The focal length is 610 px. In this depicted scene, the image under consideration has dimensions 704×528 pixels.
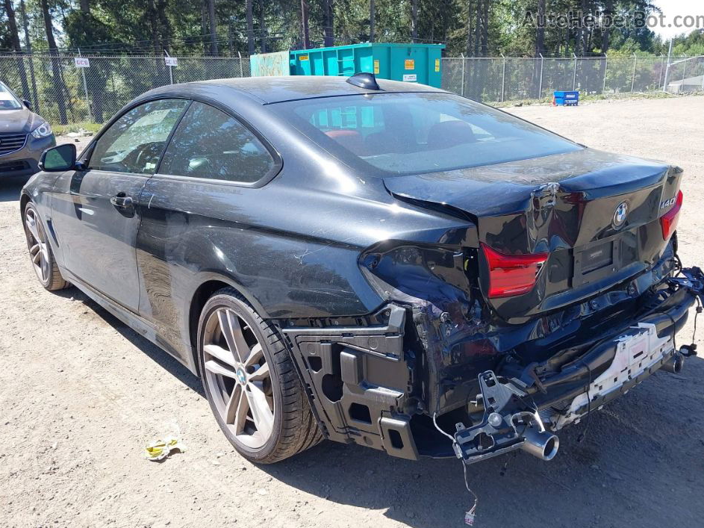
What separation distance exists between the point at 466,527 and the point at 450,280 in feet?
3.38

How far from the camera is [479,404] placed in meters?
2.12

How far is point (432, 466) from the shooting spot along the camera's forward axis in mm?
2795

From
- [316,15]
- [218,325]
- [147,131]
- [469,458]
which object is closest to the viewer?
[469,458]

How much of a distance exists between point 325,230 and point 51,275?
141 inches

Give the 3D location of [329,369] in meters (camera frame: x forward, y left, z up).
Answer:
(2.25, 0.08, -0.39)

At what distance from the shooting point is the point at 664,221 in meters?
2.73

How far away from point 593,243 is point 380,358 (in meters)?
0.96

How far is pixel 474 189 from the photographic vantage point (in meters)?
2.19

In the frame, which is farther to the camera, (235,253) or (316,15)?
(316,15)

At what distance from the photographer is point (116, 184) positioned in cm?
351

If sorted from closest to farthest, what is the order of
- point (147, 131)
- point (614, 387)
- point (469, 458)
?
point (469, 458)
point (614, 387)
point (147, 131)

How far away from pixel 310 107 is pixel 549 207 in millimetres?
1311

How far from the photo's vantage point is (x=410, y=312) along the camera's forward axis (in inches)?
79.5

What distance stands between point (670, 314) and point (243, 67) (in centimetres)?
2388

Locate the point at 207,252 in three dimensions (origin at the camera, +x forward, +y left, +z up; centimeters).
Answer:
(275, 65, 5)

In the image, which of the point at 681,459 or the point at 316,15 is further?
the point at 316,15

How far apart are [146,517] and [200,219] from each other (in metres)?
1.29

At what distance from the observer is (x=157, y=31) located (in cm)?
4033

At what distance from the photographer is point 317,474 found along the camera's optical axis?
2777 millimetres

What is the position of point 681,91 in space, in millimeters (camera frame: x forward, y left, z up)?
(36884, -19964, 10455)

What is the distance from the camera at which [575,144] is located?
128 inches
